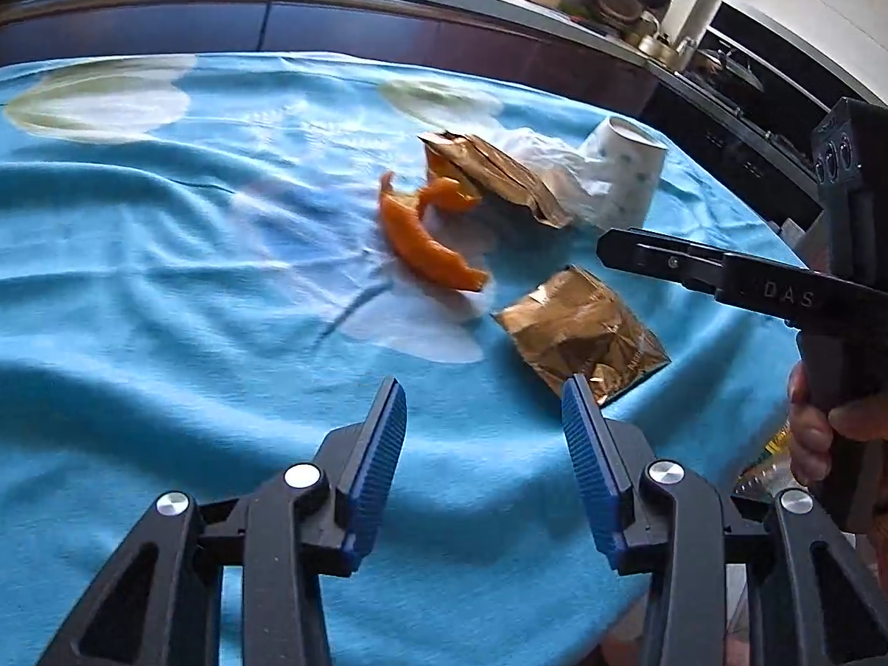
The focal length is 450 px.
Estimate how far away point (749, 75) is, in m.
1.364
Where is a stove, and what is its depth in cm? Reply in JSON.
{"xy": [736, 85], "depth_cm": 139.3}
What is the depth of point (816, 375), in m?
0.178
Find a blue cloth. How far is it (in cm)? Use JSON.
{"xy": [110, 277], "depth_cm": 14.1}
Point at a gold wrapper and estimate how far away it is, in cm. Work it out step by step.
Pixel: (581, 332)
Edge pixels: (544, 282), (620, 392)
Size in the image = √((620 - 544)² + (392 - 282)²) = 134 px
Physical size ≈ 6.8 cm
Distance from the camera = focal length × physical size / size in the image = 450 × 6.8 / 134 = 22.8 cm
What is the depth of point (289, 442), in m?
0.130
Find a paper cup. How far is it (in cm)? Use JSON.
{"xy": [629, 174], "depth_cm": 32.2}
